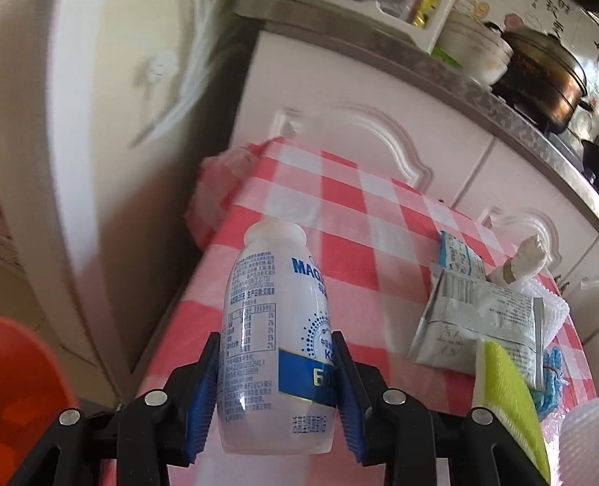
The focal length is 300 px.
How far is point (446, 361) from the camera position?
0.20 metres

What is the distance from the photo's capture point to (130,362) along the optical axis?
559 millimetres

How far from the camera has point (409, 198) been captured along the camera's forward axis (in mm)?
417

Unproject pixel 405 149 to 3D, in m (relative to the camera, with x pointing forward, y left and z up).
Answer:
(0.450, -0.172, 0.152)

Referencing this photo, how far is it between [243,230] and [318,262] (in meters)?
0.07

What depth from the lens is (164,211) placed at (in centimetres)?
53.7

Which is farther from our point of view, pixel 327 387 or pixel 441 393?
pixel 441 393

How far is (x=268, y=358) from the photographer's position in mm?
86

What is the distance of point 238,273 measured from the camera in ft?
0.37

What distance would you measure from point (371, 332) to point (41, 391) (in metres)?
0.36

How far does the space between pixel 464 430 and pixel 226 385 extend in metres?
0.07

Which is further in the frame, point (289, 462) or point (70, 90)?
point (70, 90)

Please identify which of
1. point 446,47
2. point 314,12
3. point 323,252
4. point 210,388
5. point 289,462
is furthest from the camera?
point 446,47

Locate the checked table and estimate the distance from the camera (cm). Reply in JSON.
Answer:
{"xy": [371, 196], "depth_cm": 37.4}

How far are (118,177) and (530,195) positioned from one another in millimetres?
685

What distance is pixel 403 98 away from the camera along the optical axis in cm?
40.0

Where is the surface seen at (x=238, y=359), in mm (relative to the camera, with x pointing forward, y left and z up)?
(88, 19, -36)

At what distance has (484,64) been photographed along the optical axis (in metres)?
0.34
